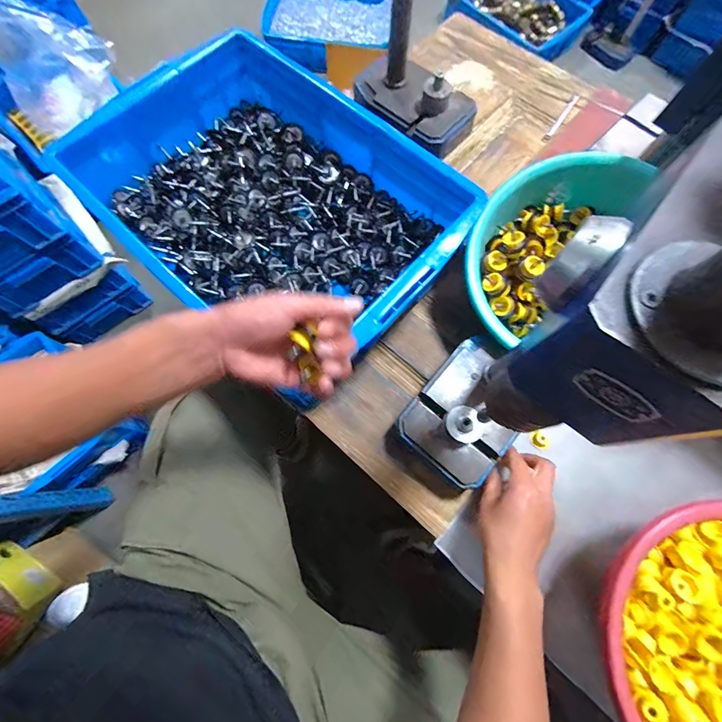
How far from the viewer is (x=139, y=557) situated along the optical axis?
0.43m

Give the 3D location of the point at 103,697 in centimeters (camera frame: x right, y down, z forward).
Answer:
(-24.7, 32.3, 33.7)

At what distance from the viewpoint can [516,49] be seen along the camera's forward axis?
70.0cm

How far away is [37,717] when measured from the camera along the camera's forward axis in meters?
0.32

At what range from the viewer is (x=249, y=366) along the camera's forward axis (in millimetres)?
288

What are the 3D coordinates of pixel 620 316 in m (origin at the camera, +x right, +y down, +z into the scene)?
(0.091, -0.015, 0.123)

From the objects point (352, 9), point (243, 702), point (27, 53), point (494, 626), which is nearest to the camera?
point (494, 626)

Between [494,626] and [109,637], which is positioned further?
[109,637]

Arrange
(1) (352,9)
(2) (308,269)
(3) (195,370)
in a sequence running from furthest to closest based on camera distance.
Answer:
1. (1) (352,9)
2. (2) (308,269)
3. (3) (195,370)

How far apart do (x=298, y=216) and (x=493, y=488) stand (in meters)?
0.46

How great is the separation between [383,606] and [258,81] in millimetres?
1103

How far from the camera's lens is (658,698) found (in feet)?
1.04

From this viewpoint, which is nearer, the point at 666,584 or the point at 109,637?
the point at 666,584

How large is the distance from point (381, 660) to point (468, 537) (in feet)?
0.72

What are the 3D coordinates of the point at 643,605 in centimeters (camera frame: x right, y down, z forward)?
(27.1, 23.4, 33.6)

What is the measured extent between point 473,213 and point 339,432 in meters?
0.33

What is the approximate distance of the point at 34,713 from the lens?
31.7 cm

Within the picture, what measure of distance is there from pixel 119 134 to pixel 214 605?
65.3cm

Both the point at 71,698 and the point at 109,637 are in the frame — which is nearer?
the point at 71,698

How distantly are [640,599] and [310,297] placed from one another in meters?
0.42

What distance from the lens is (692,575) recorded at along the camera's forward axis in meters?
0.33

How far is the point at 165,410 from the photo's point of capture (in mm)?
506

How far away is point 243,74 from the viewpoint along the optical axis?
1.903 feet
